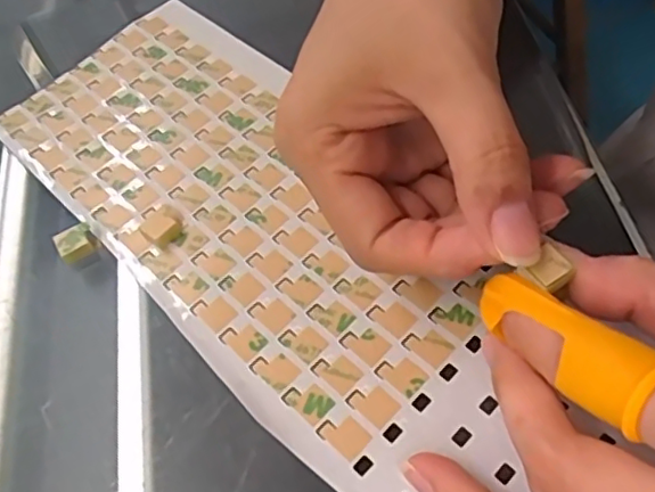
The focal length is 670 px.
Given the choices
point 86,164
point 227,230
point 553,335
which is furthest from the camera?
point 86,164

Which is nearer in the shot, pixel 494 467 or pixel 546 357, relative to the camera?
pixel 546 357

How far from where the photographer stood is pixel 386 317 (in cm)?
20.6

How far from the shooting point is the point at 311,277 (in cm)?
21.7

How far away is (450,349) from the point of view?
0.197 meters

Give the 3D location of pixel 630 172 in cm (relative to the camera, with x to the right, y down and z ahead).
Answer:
(18.8, -4.6, 40.8)

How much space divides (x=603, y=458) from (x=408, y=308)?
80 millimetres

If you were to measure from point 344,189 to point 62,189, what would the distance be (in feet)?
0.413

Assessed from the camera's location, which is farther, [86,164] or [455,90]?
[86,164]

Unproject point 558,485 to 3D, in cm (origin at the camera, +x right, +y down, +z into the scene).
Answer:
(4.8, 5.0, 13.9)

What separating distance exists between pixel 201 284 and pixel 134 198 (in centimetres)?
4.8

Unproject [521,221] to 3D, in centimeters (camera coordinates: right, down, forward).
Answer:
(4.8, -0.6, 16.4)

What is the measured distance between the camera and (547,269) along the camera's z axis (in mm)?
167

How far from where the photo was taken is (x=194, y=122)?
26.3cm

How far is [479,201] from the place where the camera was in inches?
6.43

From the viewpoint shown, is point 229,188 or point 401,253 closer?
point 401,253

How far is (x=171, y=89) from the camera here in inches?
10.79

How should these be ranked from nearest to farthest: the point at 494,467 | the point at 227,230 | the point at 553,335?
the point at 553,335 < the point at 494,467 < the point at 227,230

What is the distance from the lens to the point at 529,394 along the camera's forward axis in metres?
0.156

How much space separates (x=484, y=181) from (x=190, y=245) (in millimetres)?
110

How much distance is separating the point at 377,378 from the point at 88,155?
0.144 metres

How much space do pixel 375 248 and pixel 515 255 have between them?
0.038m

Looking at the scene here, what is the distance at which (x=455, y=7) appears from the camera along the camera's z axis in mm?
169
